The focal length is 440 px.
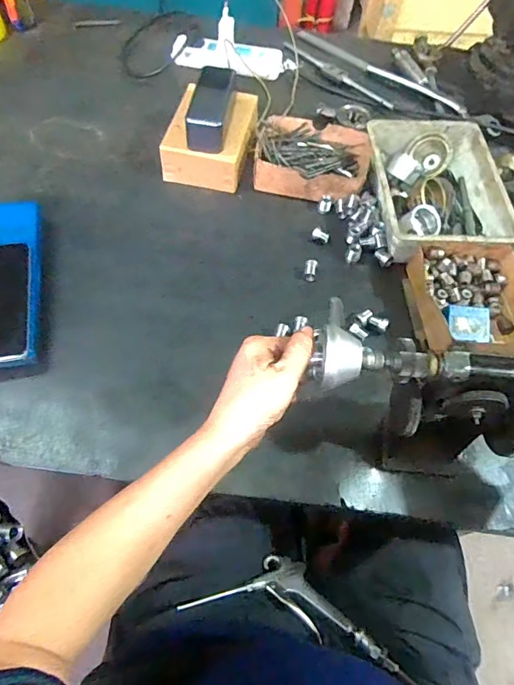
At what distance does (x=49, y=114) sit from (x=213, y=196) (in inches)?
13.20

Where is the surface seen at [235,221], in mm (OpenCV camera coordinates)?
(-33, -183, 667)

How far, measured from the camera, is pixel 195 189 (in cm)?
69.6

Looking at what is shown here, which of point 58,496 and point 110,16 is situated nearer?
point 58,496

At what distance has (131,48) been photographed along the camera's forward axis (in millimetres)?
875

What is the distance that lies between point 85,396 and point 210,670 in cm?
30.2

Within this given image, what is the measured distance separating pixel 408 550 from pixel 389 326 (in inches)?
11.15

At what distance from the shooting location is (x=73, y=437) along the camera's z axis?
0.472 meters

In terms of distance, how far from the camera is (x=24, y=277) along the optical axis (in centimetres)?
53.7

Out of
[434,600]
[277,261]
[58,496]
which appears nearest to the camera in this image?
[434,600]

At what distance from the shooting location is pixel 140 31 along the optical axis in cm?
92.7

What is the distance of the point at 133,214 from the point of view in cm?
64.0

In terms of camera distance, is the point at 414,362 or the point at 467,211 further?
the point at 467,211

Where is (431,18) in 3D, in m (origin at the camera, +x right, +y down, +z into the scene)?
(0.716, -1.331, 1.882)

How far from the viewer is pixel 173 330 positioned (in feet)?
1.789

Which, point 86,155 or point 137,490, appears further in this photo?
point 86,155

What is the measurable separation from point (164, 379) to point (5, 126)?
56.1cm

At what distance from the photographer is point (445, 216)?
662 mm

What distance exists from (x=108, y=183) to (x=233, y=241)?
219 mm

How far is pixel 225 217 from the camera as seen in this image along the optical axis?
66.8cm

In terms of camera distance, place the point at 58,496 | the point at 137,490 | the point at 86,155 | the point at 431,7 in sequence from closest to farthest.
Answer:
the point at 137,490 < the point at 86,155 < the point at 58,496 < the point at 431,7

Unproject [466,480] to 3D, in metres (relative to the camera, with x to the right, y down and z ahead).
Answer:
(0.232, 0.153, 0.491)

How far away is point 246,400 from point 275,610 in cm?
32.0
